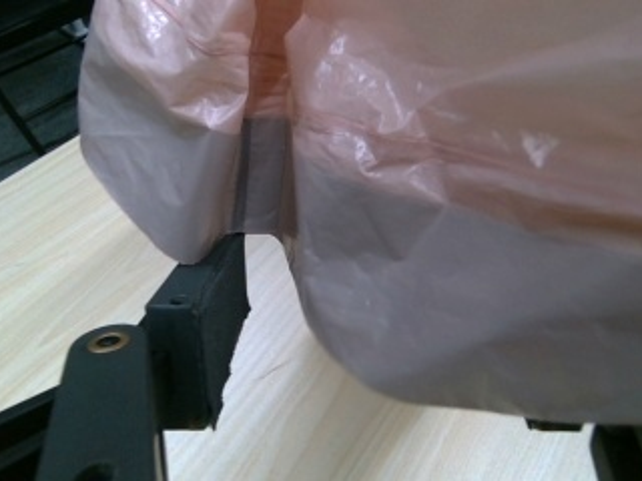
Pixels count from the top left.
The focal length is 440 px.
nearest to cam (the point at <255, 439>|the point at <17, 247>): The point at <255, 439>.
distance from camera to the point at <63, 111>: 1.488 m.
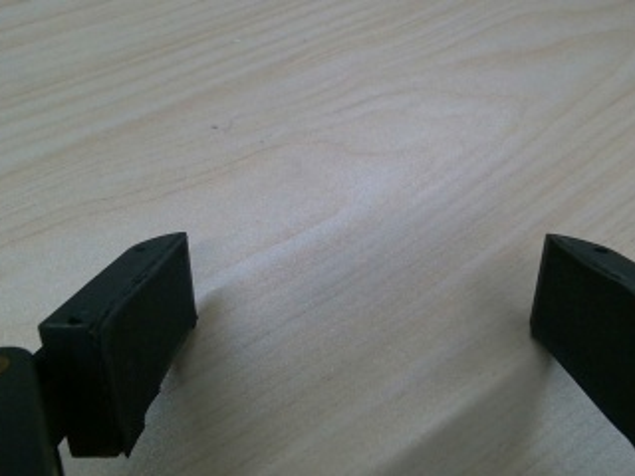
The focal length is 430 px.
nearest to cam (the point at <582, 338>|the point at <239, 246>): The point at <582, 338>.
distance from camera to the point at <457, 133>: 0.129 m.
